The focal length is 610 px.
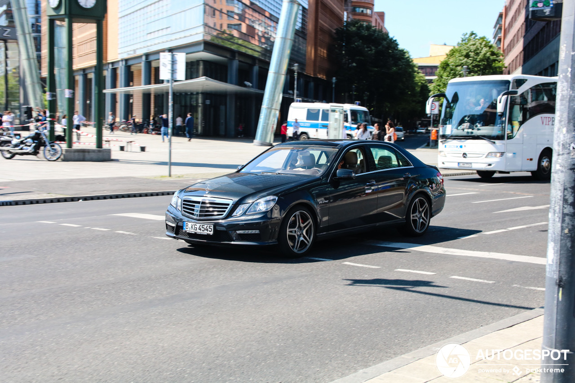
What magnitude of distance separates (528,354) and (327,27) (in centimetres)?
7470

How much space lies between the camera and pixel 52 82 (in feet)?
78.3

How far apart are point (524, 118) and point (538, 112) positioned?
2.62 feet

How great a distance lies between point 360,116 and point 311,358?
1567 inches

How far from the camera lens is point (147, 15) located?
5372 centimetres

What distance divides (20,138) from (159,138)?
72.4ft

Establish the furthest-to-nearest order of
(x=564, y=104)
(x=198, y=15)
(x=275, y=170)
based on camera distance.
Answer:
(x=198, y=15) → (x=275, y=170) → (x=564, y=104)

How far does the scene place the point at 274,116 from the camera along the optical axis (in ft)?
129

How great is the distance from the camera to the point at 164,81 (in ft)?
172

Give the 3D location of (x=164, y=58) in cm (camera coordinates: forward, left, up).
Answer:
(1669, 336, 365)

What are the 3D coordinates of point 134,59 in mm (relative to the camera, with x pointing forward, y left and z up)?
(57250, 14307, 12432)

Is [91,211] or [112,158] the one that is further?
[112,158]

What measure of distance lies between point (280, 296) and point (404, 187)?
402cm

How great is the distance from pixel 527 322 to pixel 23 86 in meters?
44.7

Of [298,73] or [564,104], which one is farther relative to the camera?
[298,73]

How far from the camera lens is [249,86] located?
5422 centimetres

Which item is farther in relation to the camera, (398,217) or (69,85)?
(69,85)

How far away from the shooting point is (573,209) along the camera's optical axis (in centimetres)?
324

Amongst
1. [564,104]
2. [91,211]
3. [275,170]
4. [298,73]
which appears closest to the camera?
[564,104]

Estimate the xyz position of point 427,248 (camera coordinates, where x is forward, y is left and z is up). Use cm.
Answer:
(859, -198, -80)

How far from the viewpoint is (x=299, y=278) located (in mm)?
6566

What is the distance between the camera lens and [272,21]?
57.2 metres

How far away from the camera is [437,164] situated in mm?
27906
